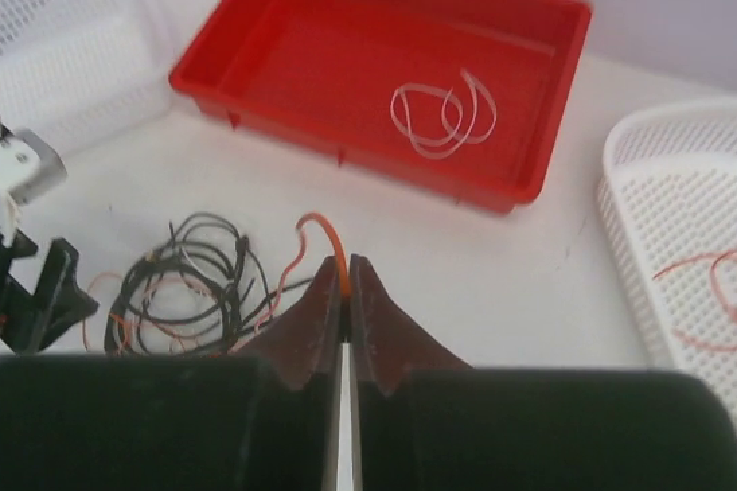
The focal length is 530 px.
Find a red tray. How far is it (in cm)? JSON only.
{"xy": [326, 24], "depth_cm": 73.5}
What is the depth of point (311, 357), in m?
0.081
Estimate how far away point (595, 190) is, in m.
0.610
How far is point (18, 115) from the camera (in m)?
0.697
